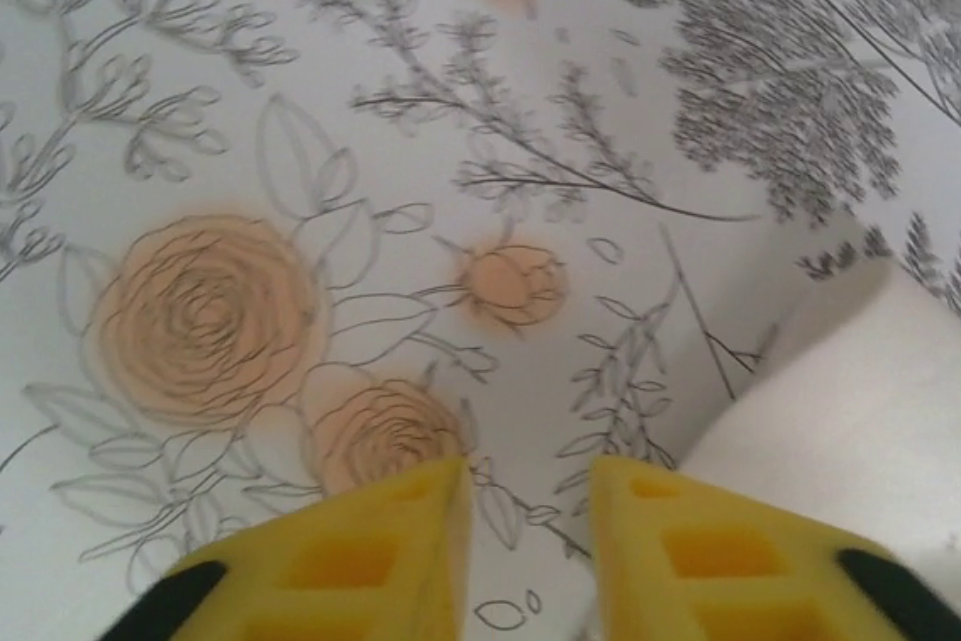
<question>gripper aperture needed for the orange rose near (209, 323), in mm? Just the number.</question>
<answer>38</answer>
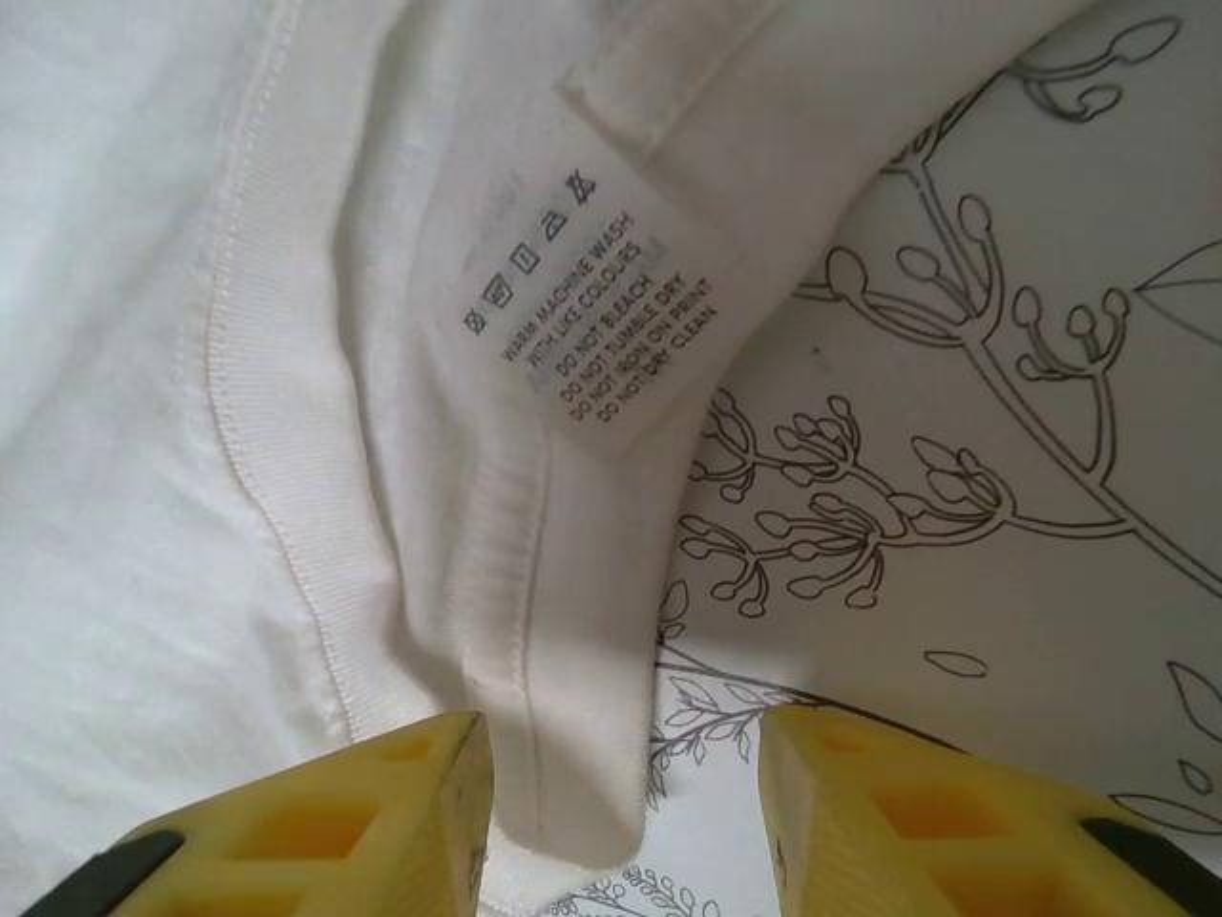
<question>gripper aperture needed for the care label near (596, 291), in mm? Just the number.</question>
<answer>28</answer>
